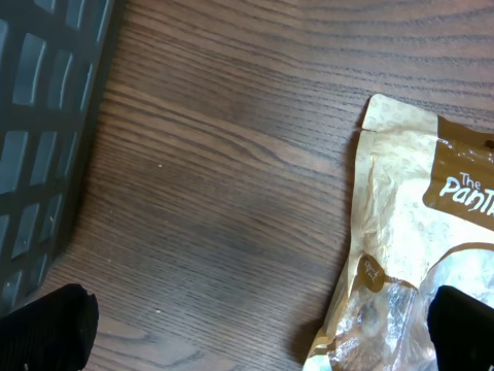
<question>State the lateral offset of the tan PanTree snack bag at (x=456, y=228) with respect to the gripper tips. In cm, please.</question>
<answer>right: 12.3 cm</answer>
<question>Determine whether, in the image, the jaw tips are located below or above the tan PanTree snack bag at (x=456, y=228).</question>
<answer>below</answer>
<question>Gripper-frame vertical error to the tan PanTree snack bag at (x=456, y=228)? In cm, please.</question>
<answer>down: 3.7 cm</answer>
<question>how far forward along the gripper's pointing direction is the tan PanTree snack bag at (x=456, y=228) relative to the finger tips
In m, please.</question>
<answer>roughly 0.097 m</answer>
